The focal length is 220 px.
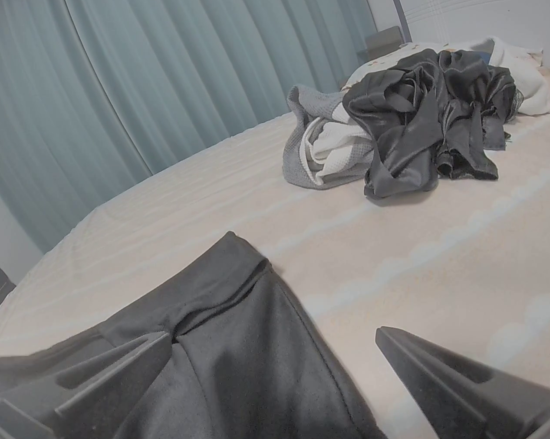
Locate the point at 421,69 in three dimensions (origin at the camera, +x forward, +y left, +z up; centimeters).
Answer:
(21.4, -17.9, 18.3)

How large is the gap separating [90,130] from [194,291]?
169.6 centimetres

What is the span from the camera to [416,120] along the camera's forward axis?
189 mm

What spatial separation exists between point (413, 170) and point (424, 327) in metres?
0.132

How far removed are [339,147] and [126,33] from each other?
1.566 metres

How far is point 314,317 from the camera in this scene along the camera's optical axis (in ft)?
0.431

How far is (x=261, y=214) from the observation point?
26.6 centimetres

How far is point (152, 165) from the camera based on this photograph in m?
1.375

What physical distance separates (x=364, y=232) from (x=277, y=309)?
0.094 meters

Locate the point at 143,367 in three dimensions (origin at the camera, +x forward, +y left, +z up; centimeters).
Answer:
(6.6, 4.8, -5.5)

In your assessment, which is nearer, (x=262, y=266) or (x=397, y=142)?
(x=262, y=266)

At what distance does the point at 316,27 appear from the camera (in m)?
1.092

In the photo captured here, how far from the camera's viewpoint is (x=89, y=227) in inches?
27.98

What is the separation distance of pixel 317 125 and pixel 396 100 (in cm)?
9.7

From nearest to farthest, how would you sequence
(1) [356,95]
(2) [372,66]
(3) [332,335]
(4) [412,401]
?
(4) [412,401], (3) [332,335], (1) [356,95], (2) [372,66]

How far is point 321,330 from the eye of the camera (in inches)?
4.82

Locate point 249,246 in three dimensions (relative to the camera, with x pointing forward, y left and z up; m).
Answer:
(0.191, 0.022, -0.023)

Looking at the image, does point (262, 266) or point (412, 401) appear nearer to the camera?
point (412, 401)

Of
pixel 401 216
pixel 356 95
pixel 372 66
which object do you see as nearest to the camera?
pixel 401 216

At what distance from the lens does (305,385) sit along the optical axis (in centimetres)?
9.3

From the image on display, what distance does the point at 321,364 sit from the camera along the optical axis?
0.099 meters

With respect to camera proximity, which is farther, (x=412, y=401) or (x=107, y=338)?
(x=107, y=338)

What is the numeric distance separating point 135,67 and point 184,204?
1278 mm
